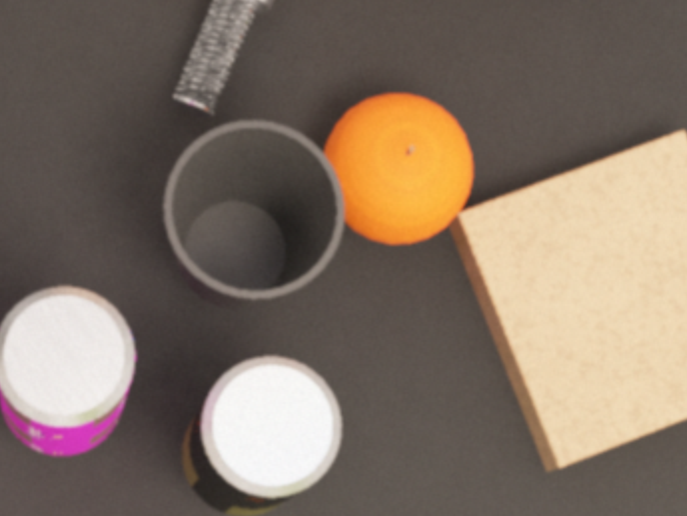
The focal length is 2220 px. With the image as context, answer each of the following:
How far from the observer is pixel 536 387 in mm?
962

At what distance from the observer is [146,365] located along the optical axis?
968mm

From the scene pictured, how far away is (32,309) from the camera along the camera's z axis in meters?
0.831

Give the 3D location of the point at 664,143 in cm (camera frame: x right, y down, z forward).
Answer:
(14.2, -5.1, 98.9)

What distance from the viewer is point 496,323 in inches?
38.38

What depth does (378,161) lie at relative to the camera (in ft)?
3.073

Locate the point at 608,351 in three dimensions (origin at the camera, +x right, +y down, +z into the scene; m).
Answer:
(0.115, 0.040, 0.969)

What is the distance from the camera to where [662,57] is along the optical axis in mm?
1023

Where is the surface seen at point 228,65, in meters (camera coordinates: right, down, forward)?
(-0.051, -0.085, 0.976)

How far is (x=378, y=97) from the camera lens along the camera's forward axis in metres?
0.963

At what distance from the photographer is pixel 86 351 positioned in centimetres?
83.1

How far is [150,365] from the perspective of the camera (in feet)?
3.175
